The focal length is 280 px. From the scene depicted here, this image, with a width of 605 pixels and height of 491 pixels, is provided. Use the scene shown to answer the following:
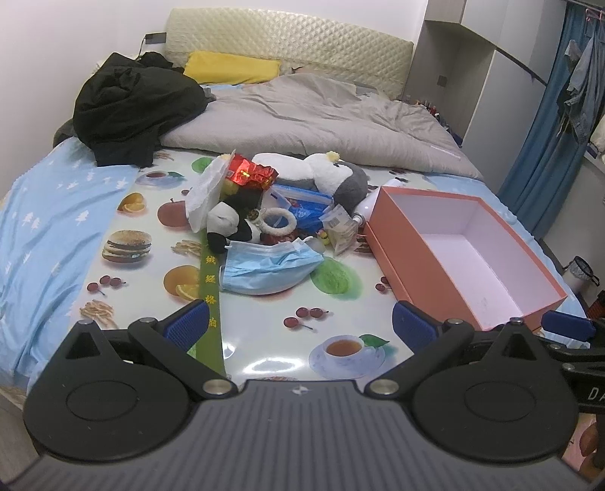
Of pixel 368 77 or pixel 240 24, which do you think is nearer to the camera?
pixel 240 24

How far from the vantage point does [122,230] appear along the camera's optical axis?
1.553 ft

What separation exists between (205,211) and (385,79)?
6.629ft

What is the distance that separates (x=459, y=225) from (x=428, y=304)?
1.200 ft

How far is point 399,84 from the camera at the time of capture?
1.902 m

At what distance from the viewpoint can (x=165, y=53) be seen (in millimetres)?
1578

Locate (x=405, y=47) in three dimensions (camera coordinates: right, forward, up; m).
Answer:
(0.804, 1.716, 1.467)

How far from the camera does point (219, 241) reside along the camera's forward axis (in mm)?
435

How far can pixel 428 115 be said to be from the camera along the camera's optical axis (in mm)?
1424

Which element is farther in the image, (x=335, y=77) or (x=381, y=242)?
(x=335, y=77)

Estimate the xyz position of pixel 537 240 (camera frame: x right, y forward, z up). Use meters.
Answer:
(2.099, 1.863, -0.034)

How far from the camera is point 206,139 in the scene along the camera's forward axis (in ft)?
2.422

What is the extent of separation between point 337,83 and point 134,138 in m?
0.988

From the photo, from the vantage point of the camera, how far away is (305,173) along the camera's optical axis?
57.0 centimetres

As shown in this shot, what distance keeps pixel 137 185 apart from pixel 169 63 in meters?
1.576

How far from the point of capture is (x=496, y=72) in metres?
1.432

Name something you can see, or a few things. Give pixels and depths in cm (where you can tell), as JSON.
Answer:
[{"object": "black-and-white plush", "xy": [227, 227], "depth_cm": 43.4}, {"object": "green ribbon", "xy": [210, 298]}, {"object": "red foil packet", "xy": [252, 172], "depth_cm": 51.1}, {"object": "fruit-print mat", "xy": [265, 314], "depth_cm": 40.7}, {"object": "blue face mask", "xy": [265, 270], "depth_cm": 42.6}, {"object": "grey-and-white plush bird", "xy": [333, 178], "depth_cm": 57.1}]

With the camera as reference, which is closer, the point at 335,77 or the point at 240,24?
the point at 240,24
